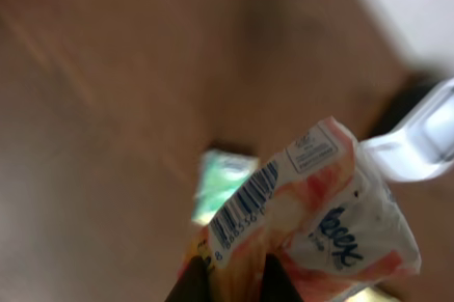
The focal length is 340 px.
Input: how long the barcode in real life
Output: 2.3 centimeters.
